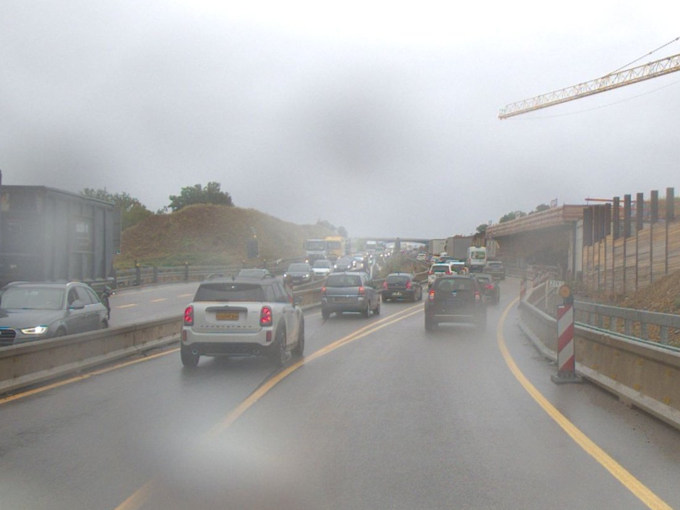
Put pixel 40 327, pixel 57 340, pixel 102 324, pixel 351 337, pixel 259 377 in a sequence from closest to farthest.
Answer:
pixel 57 340, pixel 259 377, pixel 40 327, pixel 102 324, pixel 351 337

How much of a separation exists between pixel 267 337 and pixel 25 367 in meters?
4.17

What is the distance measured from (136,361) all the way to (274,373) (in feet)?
10.8

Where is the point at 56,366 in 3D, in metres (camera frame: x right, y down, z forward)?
(-4.31, 1.63, 15.77)

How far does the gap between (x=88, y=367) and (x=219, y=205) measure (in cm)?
335

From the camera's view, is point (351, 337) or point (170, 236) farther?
point (351, 337)

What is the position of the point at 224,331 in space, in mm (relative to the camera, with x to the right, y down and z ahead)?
(-1939, 1228, 17211)

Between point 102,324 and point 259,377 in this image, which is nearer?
point 259,377

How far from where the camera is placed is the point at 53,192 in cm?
2706

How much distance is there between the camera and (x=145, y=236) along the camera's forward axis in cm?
1717

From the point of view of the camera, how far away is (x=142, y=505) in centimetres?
711

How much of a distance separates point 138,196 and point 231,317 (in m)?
2.44

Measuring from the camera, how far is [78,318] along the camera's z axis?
1856cm

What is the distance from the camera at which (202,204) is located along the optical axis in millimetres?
17331

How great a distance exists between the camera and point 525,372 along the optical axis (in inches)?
640

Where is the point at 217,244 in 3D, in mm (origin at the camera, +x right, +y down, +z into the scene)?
(-2068, -157, 17341)

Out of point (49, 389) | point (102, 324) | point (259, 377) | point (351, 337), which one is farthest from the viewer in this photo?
point (351, 337)

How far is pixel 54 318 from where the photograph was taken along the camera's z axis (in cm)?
1844

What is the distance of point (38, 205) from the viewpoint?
27.0 m

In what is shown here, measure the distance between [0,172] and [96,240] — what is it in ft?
25.7

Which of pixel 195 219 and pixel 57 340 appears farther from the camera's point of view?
pixel 195 219

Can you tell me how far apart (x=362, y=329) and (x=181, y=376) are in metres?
13.5

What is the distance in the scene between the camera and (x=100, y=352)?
18.5 meters
